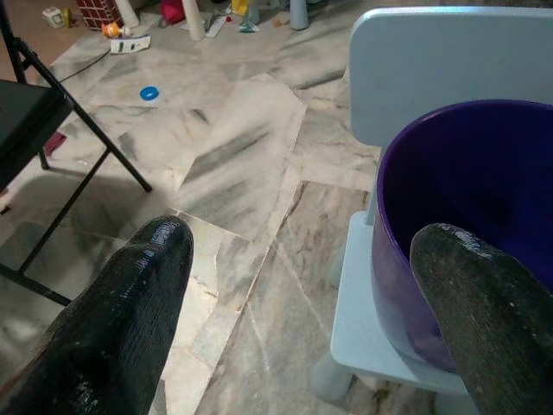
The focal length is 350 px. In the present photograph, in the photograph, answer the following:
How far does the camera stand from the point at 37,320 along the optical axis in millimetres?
919

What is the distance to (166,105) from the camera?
137.6 cm

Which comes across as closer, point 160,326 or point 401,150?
point 160,326

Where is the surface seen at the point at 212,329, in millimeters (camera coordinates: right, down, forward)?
(-160, 302, 862)

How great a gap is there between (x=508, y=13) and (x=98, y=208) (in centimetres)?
112.7

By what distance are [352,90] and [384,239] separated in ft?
0.903

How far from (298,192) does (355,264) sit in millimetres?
492

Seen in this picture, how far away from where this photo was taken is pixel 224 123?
50.79 inches

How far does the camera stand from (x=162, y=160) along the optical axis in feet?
3.969

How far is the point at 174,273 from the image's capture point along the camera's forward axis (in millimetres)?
83

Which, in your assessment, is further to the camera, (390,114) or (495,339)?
(390,114)

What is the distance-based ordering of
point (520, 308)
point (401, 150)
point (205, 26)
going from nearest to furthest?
point (520, 308) → point (401, 150) → point (205, 26)

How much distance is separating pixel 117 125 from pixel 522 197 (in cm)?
131.5

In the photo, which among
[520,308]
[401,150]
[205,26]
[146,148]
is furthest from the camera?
[205,26]

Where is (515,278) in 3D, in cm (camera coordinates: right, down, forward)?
(4.6, 1.4, 6.7)

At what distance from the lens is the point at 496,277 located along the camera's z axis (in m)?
0.069

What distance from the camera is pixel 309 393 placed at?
0.763m

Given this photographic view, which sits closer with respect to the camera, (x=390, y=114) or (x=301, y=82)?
(x=390, y=114)

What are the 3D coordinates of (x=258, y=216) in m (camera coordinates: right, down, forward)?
(-0.054, 0.028, 1.040)

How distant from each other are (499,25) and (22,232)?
4.247ft

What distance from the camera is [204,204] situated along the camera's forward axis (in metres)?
1.085

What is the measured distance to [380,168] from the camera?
338mm

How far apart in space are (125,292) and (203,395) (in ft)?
2.733
